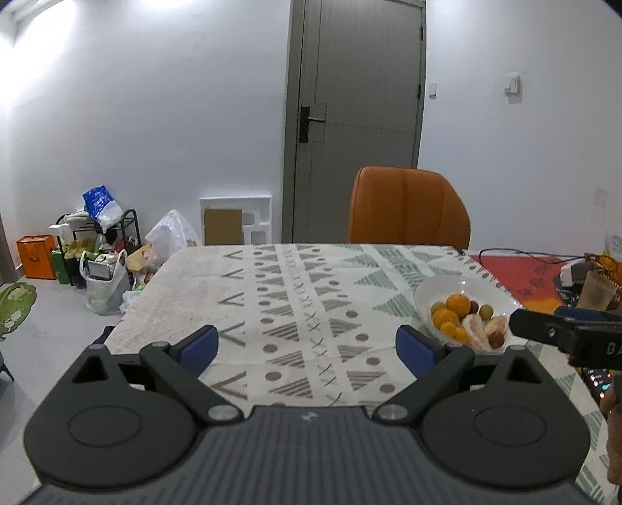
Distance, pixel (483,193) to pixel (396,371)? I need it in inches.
It comes to 48.0 inches.

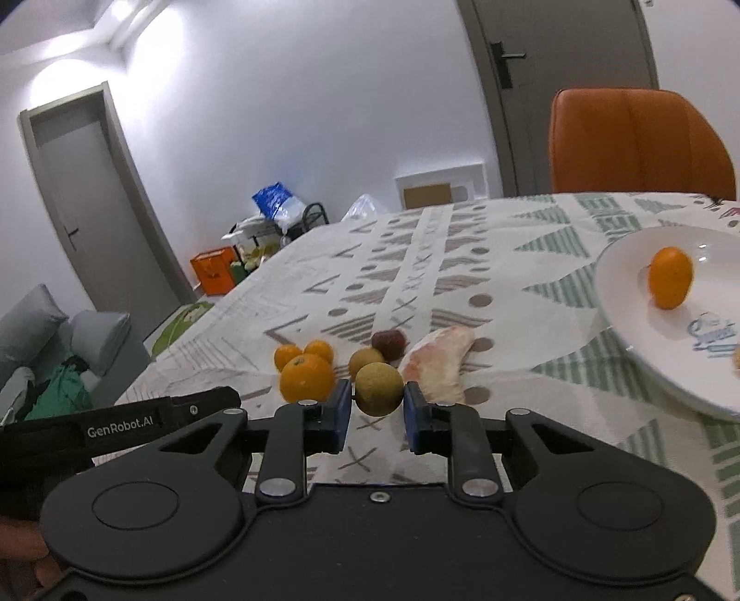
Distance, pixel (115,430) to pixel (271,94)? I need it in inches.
It comes to 78.7 inches.

